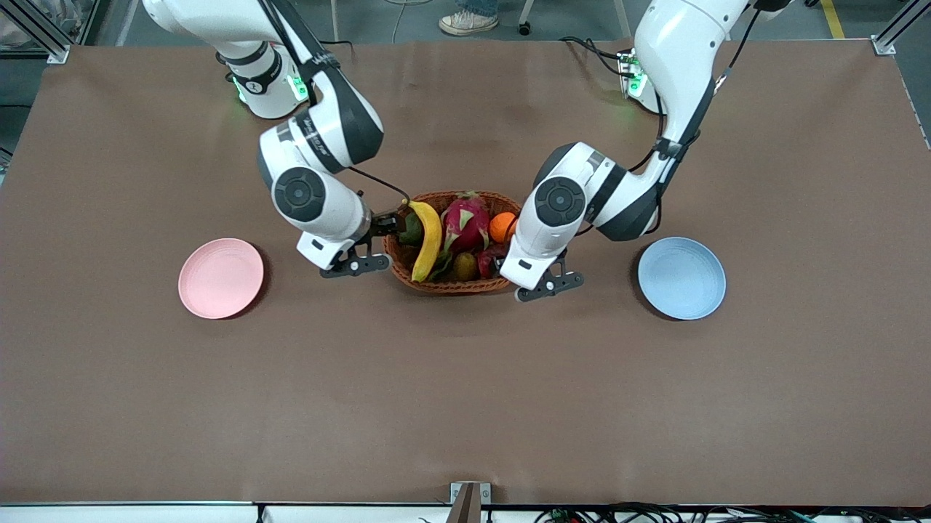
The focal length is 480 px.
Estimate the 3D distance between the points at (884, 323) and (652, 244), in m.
0.524
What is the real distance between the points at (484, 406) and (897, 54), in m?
1.508
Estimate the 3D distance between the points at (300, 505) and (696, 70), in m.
1.035
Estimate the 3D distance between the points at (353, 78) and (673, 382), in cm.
112.5
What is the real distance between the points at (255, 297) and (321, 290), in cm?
15.1
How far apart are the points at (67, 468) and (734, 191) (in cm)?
162.0
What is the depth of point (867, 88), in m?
1.305
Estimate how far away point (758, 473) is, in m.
0.967
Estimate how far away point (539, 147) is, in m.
1.247
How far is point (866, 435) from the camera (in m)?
0.984
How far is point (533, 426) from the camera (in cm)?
100.6
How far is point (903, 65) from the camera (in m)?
1.337
